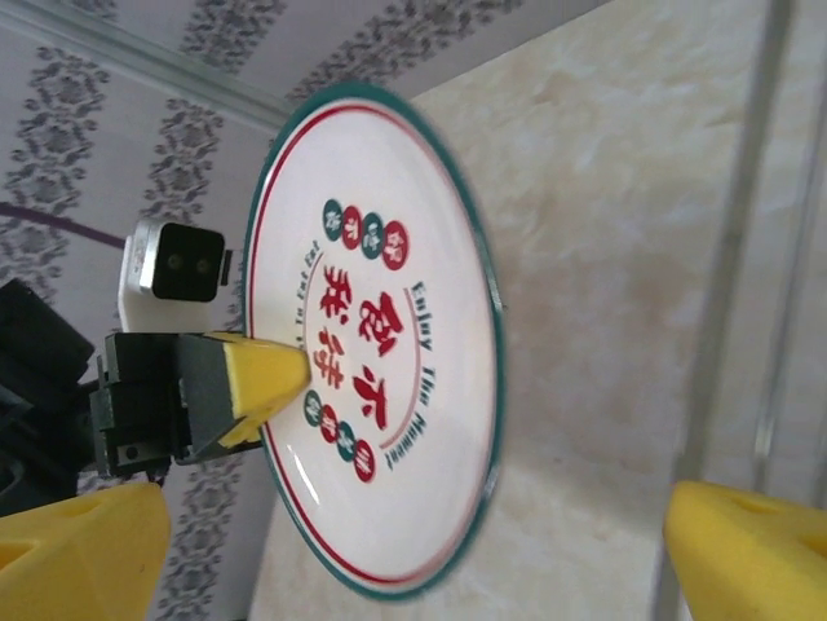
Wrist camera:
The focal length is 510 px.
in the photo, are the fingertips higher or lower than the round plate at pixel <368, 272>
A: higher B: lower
B
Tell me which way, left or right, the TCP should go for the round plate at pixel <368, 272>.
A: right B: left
B
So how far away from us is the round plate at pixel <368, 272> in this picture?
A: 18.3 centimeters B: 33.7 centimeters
A
